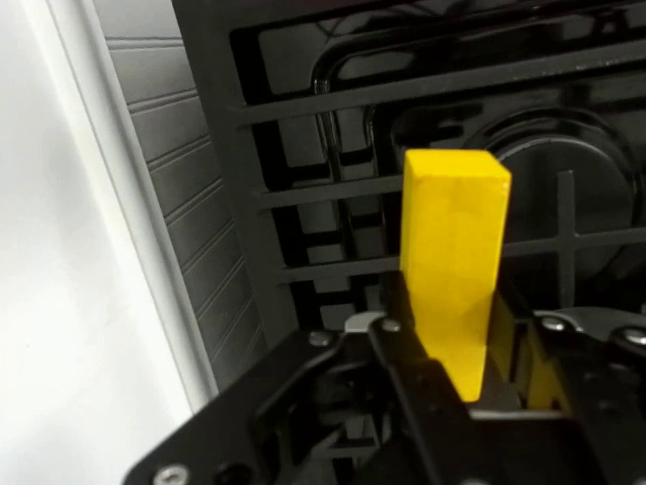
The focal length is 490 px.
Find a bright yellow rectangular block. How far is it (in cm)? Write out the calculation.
Location: (455, 179)
Edge pixels: (402, 272), (496, 277)
Apparent size = sqrt((496 - 402)**2 + (277 - 272)**2) = 94 px
Actual size ~ 2.9 cm
Depth = focal length * actual size / apparent size = 490 * 2.9 / 94 = 15.1 cm
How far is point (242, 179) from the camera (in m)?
0.29
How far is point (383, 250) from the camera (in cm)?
34.3
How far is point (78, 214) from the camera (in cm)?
30.8
